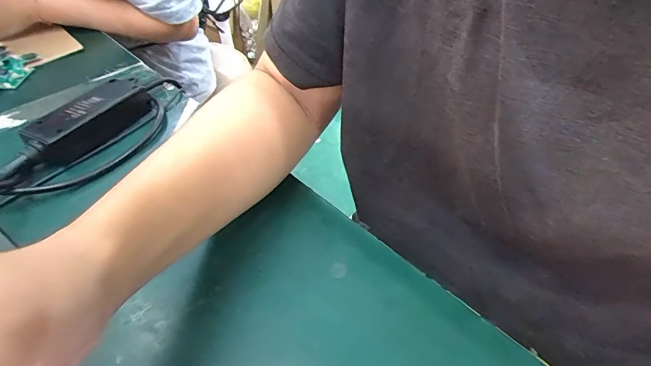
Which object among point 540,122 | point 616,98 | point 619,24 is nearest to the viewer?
point 619,24

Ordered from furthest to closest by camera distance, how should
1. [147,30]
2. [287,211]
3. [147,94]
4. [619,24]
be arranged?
1. [147,30]
2. [147,94]
3. [287,211]
4. [619,24]

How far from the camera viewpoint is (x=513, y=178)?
0.212 m

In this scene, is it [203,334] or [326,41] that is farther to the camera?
[326,41]

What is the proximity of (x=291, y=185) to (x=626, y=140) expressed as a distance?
224 millimetres

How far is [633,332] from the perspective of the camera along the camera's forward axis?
20.3cm

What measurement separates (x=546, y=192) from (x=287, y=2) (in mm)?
218

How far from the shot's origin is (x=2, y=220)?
0.322m

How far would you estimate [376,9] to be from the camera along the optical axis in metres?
0.241

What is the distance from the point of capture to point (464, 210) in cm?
26.7

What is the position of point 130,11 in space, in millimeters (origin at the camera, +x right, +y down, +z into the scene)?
(-354, -309, 678)

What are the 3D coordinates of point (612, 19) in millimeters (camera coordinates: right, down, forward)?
(105, -60, 140)

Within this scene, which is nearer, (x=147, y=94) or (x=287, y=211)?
(x=287, y=211)

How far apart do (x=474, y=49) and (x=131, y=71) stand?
462 millimetres

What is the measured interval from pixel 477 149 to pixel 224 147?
0.163m

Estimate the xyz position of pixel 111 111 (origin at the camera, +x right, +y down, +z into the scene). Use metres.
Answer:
(-0.222, -0.073, 0.388)

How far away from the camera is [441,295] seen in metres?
0.260

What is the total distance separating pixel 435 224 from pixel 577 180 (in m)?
0.119

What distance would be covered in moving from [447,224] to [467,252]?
0.079 feet

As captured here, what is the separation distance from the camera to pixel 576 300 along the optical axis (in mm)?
227

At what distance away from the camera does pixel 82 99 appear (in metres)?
0.396

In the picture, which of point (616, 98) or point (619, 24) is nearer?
point (619, 24)

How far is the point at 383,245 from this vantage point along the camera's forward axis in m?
0.288
